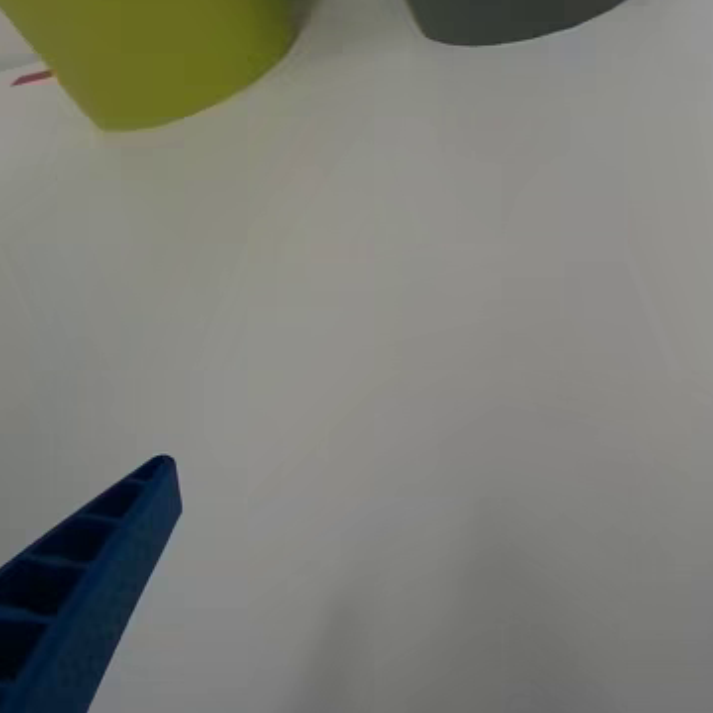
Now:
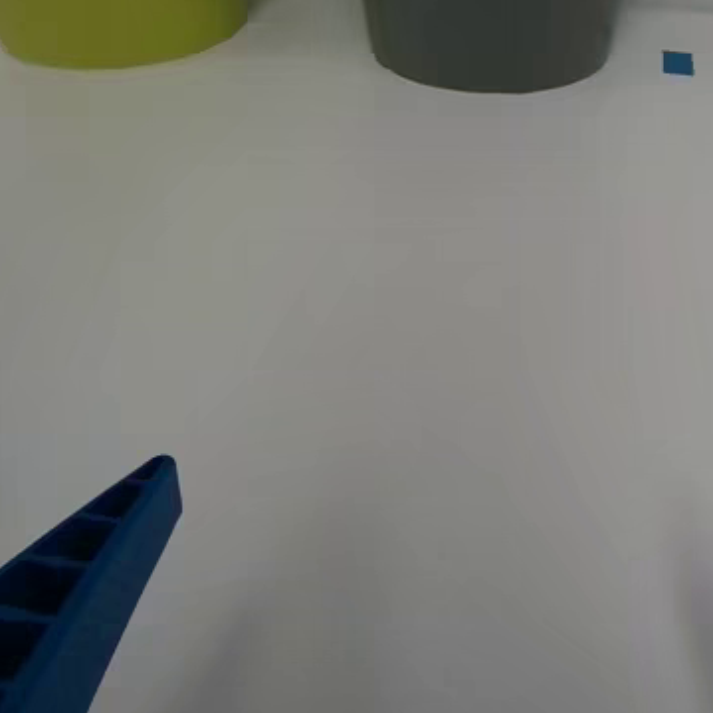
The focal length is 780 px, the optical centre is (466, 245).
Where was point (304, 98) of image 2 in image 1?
[359, 92]
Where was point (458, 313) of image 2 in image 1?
[536, 261]
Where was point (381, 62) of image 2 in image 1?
[428, 37]
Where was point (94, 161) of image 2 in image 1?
[180, 203]
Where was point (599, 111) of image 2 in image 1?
[652, 23]
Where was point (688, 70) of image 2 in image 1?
out of view
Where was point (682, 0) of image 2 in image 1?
out of view
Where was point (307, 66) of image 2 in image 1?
[358, 61]
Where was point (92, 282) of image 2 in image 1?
[194, 313]
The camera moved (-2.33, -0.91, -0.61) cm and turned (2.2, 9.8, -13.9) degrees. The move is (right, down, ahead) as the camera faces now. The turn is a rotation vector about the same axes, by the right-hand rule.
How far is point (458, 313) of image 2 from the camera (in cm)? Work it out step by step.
Match in image 1: (536, 261)
Lens distortion: small
Without the rotation = (536, 261) rotated by (-2.2, -9.8, 13.9) degrees = (394, 291)
Disparity in x = 394 − 458 = -64 px
Pixels from centre = 394 − 466 = -72 px
Depth = (focal length × move right − pixels from centre × move ahead) / disparity = (780 × (-2.33) − (-72) × (-0.61)) / (-64) = (-1817.4 − 43.92) / (-64) = -1861.32 / (-64) = 29.1 cm
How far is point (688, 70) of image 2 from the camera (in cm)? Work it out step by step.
Match in image 1: out of view, so can't triangulate
Depth by eye ≈ 49.2 cm
